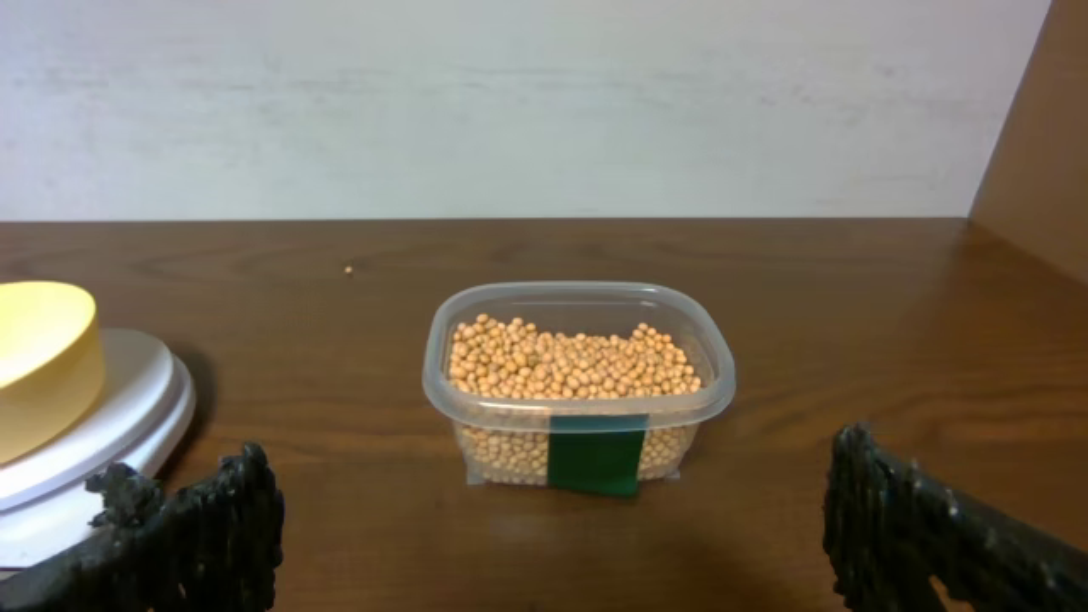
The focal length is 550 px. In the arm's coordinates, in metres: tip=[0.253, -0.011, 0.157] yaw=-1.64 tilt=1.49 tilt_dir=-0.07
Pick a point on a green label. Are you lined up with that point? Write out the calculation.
Green label: at (590, 458)
Spot straight below the gripper: below the picture
Gap right in the picture ≈ 0.026 m
Gap up in the picture ≈ 0.138 m
Picture right, in the arm's axes = (cos(yaw), sin(yaw)) = (cos(-1.64), sin(-1.64)) = (-0.069, -0.998)
Picture up, in the arm's axes = (-sin(yaw), cos(yaw)) = (0.998, -0.069)
Move = gap right * picture right + gap up * picture up = 0.026 * (-0.069, -0.998) + 0.138 * (0.998, -0.069) = (0.136, -0.035) m
Target = tip + move = (0.253, -0.011) + (0.136, -0.035) = (0.389, -0.046) m
Distance to move = sqrt(0.136^2 + (-0.035)^2) = 0.140 m
Lined up (within 0.02 m)? 0.140 >= 0.02, so no
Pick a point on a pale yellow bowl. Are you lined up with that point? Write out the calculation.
Pale yellow bowl: at (51, 349)
Spot straight below the gripper: below the picture
Gap right in the picture ≈ -0.241 m
Gap up in the picture ≈ 0.155 m
Picture right, in the arm's axes = (cos(yaw), sin(yaw)) = (cos(-1.64), sin(-1.64)) = (-0.069, -0.998)
Picture up, in the arm's axes = (-sin(yaw), cos(yaw)) = (0.998, -0.069)
Move = gap right * picture right + gap up * picture up = -0.241 * (-0.069, -0.998) + 0.155 * (0.998, -0.069) = (0.171, 0.230) m
Target = tip + move = (0.253, -0.011) + (0.171, 0.230) = (0.424, 0.219) m
Distance to move = sqrt(0.171^2 + 0.230^2) = 0.287 m
Lined up (within 0.02 m)? 0.287 >= 0.02, so no
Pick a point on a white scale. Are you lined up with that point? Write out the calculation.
White scale: at (130, 430)
Spot straight below the gripper: below the picture
Gap right in the picture ≈ -0.215 m
Gap up in the picture ≈ 0.149 m
Picture right, in the arm's axes = (cos(yaw), sin(yaw)) = (cos(-1.64), sin(-1.64)) = (-0.069, -0.998)
Picture up, in the arm's axes = (-sin(yaw), cos(yaw)) = (0.998, -0.069)
Move = gap right * picture right + gap up * picture up = -0.215 * (-0.069, -0.998) + 0.149 * (0.998, -0.069) = (0.164, 0.204) m
Target = tip + move = (0.253, -0.011) + (0.164, 0.204) = (0.417, 0.193) m
Distance to move = sqrt(0.164^2 + 0.204^2) = 0.262 m
Lined up (within 0.02 m)? 0.262 >= 0.02, so no
